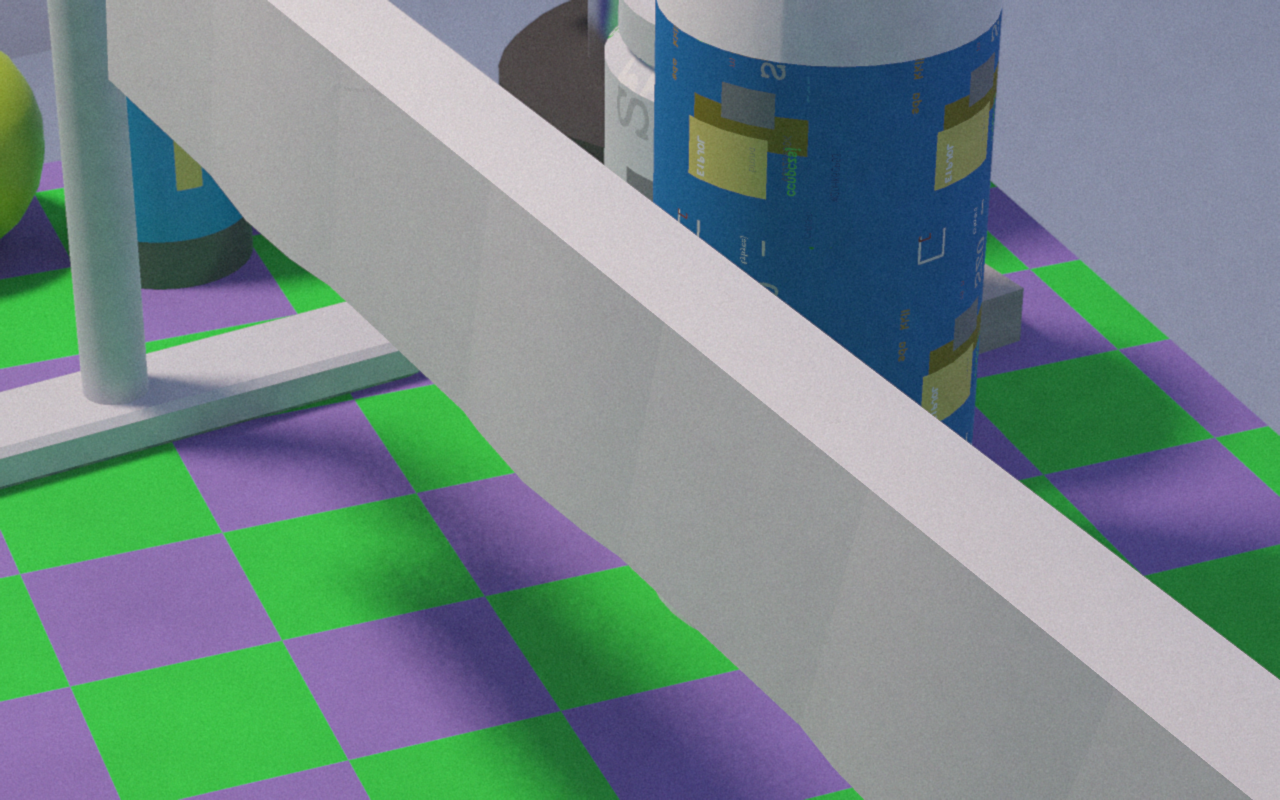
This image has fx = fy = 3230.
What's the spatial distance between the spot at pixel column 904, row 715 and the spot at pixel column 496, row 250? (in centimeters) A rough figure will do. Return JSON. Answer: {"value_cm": 13}
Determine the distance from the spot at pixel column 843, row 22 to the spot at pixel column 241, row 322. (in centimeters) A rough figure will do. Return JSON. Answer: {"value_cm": 27}
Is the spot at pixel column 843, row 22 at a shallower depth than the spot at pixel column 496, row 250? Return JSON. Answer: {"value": false}
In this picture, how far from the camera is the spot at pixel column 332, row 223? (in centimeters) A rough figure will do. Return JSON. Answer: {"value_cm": 64}
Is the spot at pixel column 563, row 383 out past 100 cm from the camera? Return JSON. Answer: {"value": false}
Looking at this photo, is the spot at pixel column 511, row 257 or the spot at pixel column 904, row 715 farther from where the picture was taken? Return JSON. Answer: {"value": "spot at pixel column 511, row 257"}
